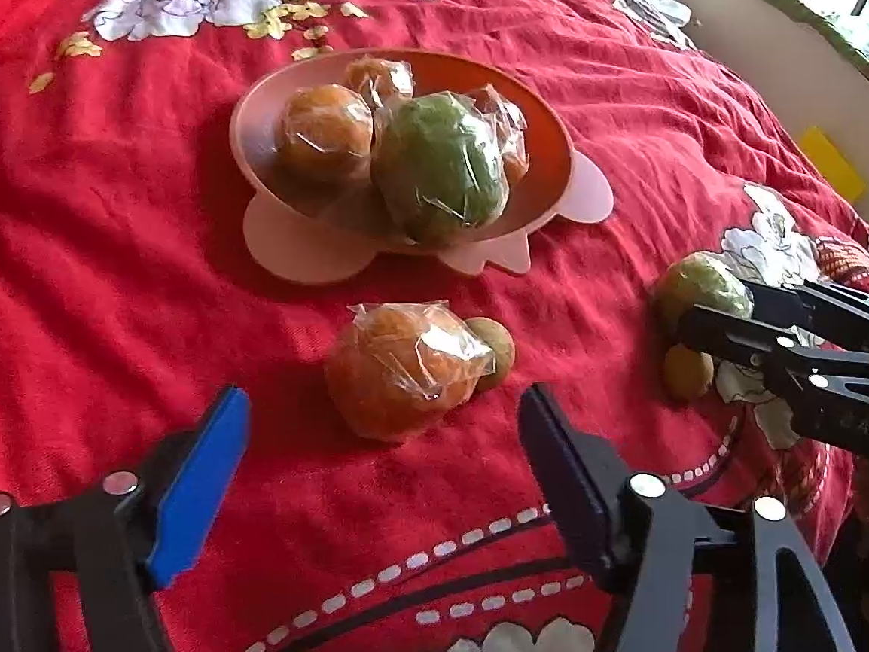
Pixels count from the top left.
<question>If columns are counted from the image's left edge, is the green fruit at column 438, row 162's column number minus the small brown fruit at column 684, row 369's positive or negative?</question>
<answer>negative</answer>
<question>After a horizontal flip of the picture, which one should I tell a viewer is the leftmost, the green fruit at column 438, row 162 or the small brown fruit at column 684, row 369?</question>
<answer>the small brown fruit</answer>
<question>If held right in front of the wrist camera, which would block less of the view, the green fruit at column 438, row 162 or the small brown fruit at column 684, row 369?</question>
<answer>the small brown fruit</answer>
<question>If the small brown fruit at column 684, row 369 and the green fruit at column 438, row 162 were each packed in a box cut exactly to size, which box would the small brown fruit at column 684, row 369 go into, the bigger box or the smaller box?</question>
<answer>the smaller box</answer>
